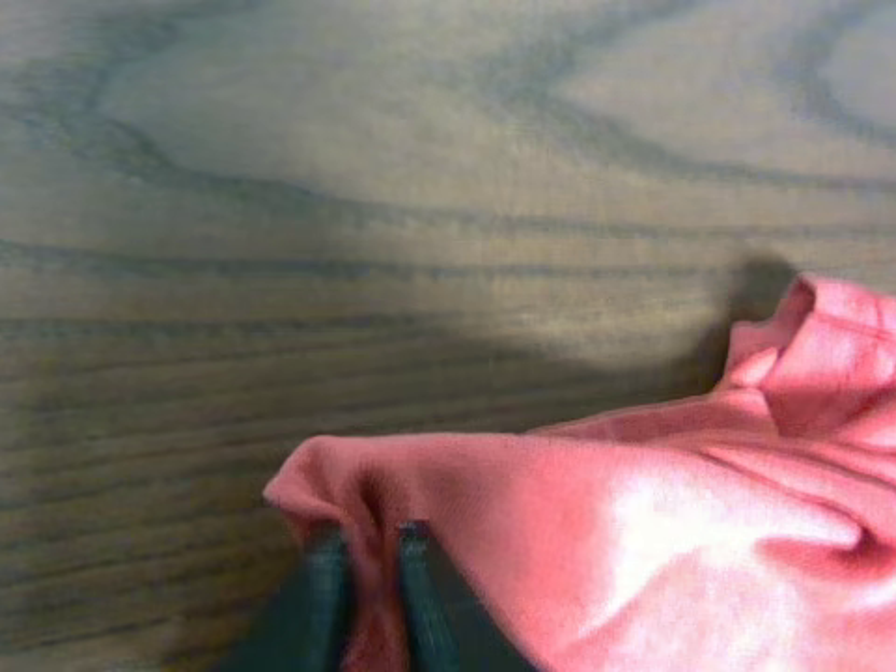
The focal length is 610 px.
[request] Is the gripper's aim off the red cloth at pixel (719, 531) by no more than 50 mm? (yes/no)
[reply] No.
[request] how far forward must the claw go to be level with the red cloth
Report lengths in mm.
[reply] 21 mm.
